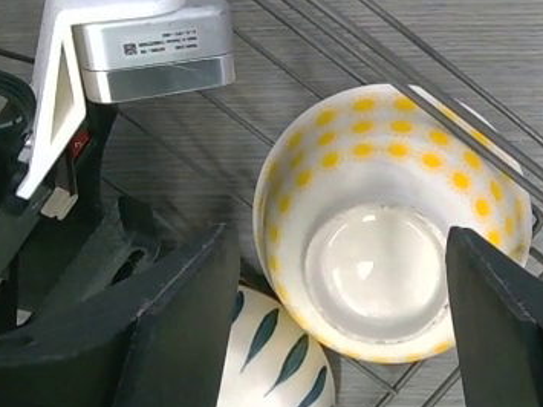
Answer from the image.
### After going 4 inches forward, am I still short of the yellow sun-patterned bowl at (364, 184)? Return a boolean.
false

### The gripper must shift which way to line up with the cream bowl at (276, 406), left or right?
left

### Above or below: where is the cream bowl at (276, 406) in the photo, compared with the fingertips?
below

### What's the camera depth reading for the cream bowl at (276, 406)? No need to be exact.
about 9 inches

